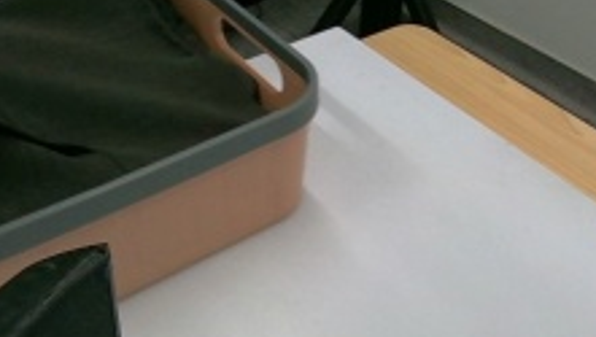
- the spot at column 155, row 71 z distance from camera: 15 inches
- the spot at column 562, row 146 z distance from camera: 18 inches
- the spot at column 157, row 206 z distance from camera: 11 inches
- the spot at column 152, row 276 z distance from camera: 13 inches
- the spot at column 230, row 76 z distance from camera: 15 inches
